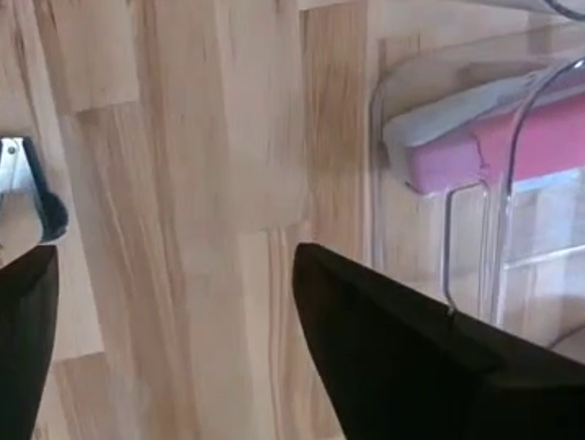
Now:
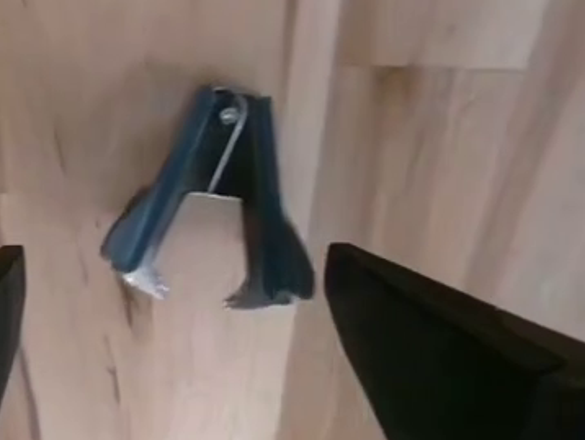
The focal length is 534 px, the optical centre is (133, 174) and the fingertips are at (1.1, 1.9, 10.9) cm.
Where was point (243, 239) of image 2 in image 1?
[36, 210]
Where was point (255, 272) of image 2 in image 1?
[45, 224]
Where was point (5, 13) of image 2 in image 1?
out of view
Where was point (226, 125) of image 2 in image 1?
[11, 154]
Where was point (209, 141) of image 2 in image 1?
[6, 164]
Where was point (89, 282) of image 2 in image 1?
out of view
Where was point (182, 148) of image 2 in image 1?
out of view
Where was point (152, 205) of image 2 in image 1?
out of view
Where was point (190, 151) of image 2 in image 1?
out of view
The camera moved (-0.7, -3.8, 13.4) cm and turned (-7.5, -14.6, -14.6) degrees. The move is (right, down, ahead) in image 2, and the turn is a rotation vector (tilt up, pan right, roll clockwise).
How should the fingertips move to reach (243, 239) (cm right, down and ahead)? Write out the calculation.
In image 1: (36, 210)
Lens distortion: small
With the camera's turn undone = (36, 210) rotated by (7.5, 14.6, 14.6) degrees = (175, 132)
Shift in y = 132 − 239 = -107 px
Pixels from centre = 132 − 174 = -42 px
Depth = (focal length × move down − pixels from centre × move ahead) ÷ shift = (534 × (-3.8) − (-42) × 13.4) ÷ (-107) = (-2029.2 − (-562.8)) ÷ (-107) = -1466.4 ÷ (-107) = 13.7 cm
Right of the camera = (x − centre x) × depth ÷ focal length = (243 − 133) × 13.7 ÷ 534 = 2.8 cm
Down from the camera = (y − centre y) × depth ÷ focal length = (239 − 174) × 13.7 ÷ 534 = 1.7 cm
From the fingertips = (right, down, depth) − fingertips = (2.8, 1.7, 13.7) − (1.1, 1.9, 10.9) = (1.7, -0.2, 2.8) cm
Would the fingertips close on that exact spot? no
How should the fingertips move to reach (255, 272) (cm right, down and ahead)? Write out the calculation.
In image 1: (45, 224)
Lens distortion: small
With the camera's turn undone = (45, 224) rotated by (7.5, 14.6, 14.6) degrees = (180, 148)
Shift in y = 148 − 272 = -124 px
Pixels from centre = 148 − 174 = -26 px
Depth = (focal length × move down − pixels from centre × move ahead) ÷ shift = (534 × (-3.8) − (-26) × 13.4) ÷ (-124) = (-2029.2 − (-348.4)) ÷ (-124) = -1680.8 ÷ (-124) = 13.6 cm
Right of the camera = (x − centre x) × depth ÷ focal length = (255 − 133) × 13.6 ÷ 534 = 3.1 cm
Down from the camera = (y − centre y) × depth ÷ focal length = (272 − 174) × 13.6 ÷ 534 = 2.5 cm
From the fingertips = (right, down, depth) − fingertips = (3.1, 2.5, 13.6) − (1.1, 1.9, 10.9) = (2.0, 0.6, 2.7) cm
Would the fingertips close on that exact spot? no
